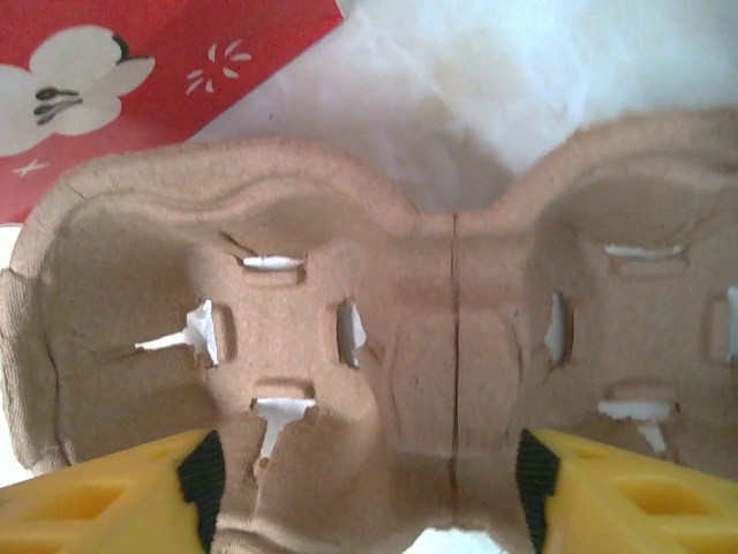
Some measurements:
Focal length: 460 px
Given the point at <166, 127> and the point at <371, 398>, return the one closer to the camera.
The point at <166, 127>.
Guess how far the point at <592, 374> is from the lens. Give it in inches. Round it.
5 inches.
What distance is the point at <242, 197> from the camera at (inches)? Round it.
4 inches.
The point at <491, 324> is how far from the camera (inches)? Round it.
4 inches.
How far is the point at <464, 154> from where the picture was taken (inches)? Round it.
5 inches.
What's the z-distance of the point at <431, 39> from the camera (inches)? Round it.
5 inches.
